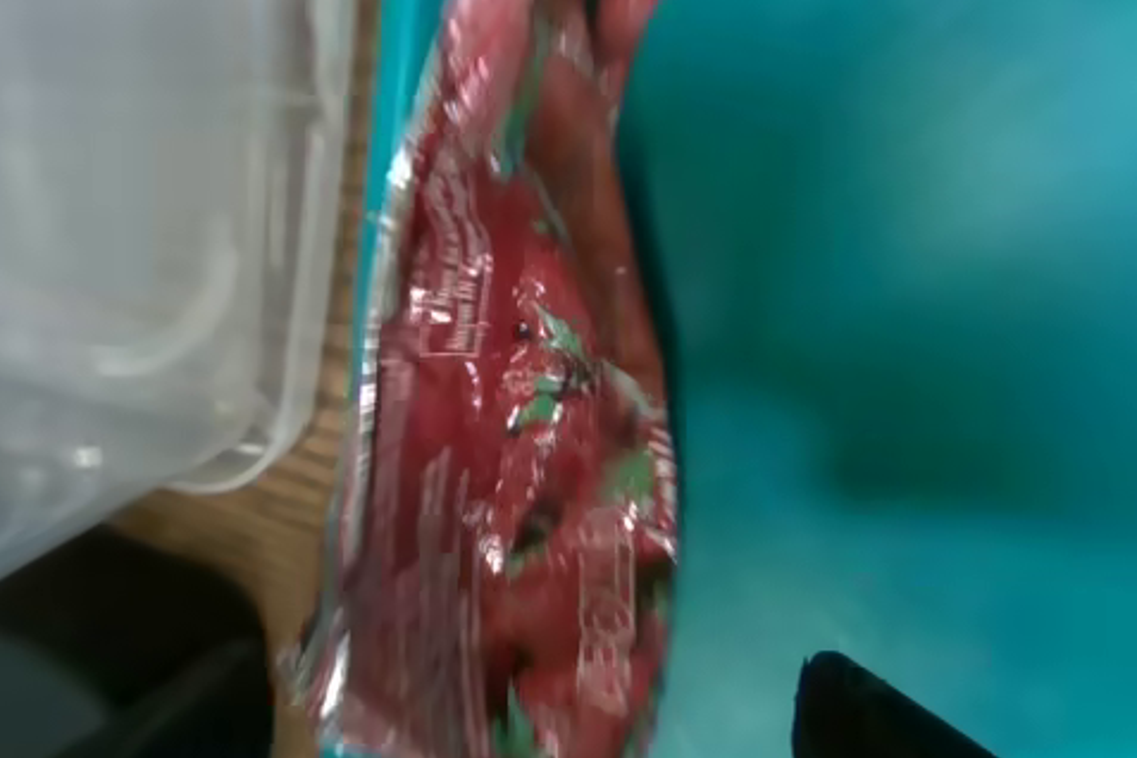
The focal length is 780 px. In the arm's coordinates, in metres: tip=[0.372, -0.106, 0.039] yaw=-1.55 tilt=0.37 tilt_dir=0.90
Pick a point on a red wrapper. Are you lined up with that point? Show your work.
Red wrapper: at (477, 663)
Where the gripper would land: (571, 606)
Offset right in the picture ~ -0.012 m
Offset up in the picture ~ -0.009 m
Picture right, in the arm's axes = (cos(yaw), sin(yaw)) = (cos(-1.55), sin(-1.55)) = (0.021, -1.000)
Picture up, in the arm's axes = (-sin(yaw), cos(yaw)) = (1.000, 0.021)
Move = offset right * picture right + offset up * picture up = -0.012 * (0.021, -1.000) + (-0.009) * (1.000, 0.021) = (-0.009, 0.012) m
New position = tip + move = (0.372, -0.106) + (-0.009, 0.012) = (0.363, -0.094) m
Distance to move = sqrt((-0.009)**2 + 0.012**2) = 0.015 m
Lined up (within 0.02 m)? 0.015 < 0.02, so yes
